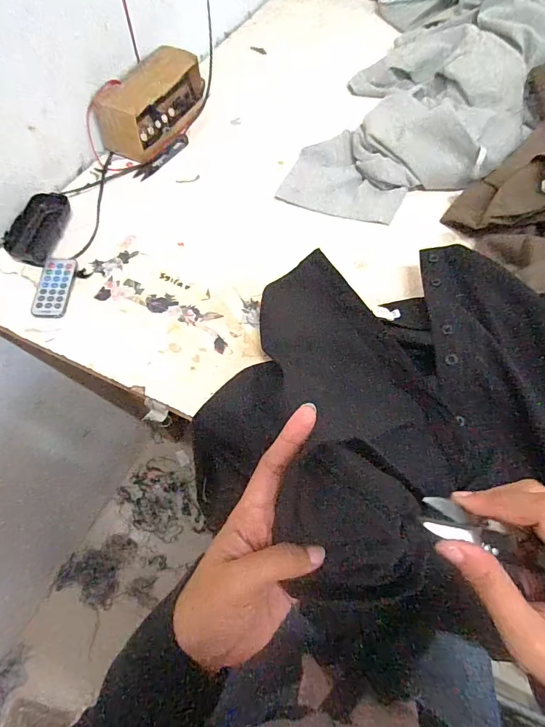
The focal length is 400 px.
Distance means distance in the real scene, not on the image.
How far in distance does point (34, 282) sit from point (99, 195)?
15.9 cm

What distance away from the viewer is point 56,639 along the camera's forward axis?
0.945 metres

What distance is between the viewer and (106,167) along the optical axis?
0.603 m

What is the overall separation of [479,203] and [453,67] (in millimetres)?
260

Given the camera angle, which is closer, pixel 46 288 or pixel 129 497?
pixel 46 288

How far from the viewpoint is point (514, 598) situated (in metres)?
0.206

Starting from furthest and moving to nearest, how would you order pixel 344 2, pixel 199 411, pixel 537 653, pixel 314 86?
pixel 344 2 → pixel 314 86 → pixel 199 411 → pixel 537 653

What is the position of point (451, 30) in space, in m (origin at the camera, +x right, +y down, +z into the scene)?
(0.297, -0.552, 0.669)

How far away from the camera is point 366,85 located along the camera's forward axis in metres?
0.693

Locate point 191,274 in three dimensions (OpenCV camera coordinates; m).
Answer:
(-0.103, -0.113, 0.514)

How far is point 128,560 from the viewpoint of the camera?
1033 mm

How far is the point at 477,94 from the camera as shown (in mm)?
621

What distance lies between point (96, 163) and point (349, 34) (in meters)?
0.565

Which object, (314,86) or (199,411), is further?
(314,86)

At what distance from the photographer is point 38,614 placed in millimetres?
959

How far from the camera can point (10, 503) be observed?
758mm

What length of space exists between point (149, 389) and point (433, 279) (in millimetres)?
339

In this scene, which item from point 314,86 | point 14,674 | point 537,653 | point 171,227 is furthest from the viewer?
point 14,674

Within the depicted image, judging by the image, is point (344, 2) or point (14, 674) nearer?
point (344, 2)

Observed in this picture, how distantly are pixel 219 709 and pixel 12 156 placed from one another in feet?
2.088

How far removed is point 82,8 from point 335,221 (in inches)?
16.31

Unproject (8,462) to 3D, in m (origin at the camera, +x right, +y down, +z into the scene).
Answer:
(-0.470, 0.177, 0.720)

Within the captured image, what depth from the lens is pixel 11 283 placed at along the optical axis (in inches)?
19.66
